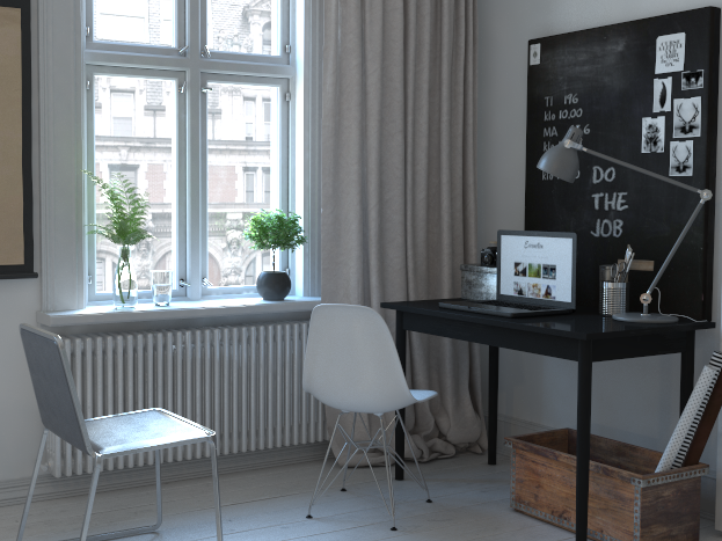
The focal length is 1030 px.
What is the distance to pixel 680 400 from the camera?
384 centimetres

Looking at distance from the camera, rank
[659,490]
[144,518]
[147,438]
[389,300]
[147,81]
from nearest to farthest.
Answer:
1. [147,438]
2. [659,490]
3. [144,518]
4. [147,81]
5. [389,300]

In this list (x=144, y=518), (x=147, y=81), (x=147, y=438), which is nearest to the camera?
(x=147, y=438)

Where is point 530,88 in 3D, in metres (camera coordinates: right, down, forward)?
(0.75, -0.81, 4.64)

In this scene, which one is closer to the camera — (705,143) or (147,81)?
(705,143)

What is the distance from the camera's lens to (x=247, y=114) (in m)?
4.61

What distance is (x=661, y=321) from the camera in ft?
12.3

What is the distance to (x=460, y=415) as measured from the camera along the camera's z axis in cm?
479

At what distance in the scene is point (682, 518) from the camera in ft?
11.9

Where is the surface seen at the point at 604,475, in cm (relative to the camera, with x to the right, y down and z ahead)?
(84, 71, 364)

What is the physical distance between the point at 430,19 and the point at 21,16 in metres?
1.84

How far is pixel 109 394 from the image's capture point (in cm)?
404

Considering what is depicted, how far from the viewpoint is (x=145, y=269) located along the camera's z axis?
14.4ft

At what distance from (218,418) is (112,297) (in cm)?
69

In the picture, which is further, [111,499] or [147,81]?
[147,81]

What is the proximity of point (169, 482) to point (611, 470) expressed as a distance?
1817mm

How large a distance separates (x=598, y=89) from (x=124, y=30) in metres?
1.99

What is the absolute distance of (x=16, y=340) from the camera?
3.96 metres

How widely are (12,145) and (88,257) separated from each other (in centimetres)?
59

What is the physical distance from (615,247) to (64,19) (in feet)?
7.86

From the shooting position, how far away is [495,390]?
4.68 metres

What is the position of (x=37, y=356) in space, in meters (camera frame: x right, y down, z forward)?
(-1.01, 0.27, 3.16)

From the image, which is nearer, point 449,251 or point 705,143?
point 705,143
